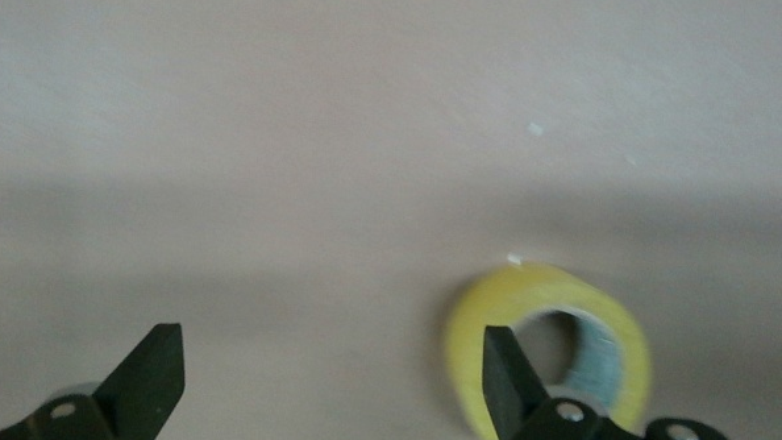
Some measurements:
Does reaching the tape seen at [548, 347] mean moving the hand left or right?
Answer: Right
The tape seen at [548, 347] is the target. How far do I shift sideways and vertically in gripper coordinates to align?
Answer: Right: 12.9 centimetres; down: 7.2 centimetres
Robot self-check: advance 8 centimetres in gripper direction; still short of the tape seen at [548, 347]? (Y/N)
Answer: Y
